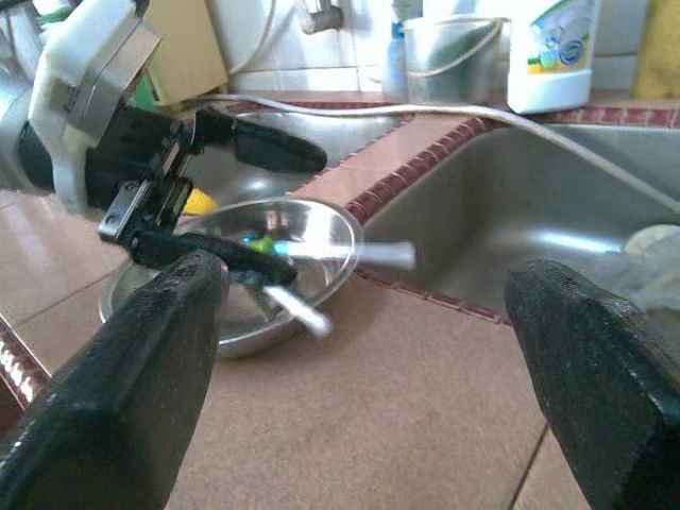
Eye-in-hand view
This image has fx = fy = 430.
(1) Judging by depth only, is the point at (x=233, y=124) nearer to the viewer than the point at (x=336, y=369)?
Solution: no
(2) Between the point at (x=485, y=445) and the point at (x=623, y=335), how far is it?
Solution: about 11.3 cm
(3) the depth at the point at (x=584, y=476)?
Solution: about 7.2 cm
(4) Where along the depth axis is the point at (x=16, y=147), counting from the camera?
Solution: about 19.9 cm
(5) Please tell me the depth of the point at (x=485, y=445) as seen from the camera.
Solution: about 15.9 cm
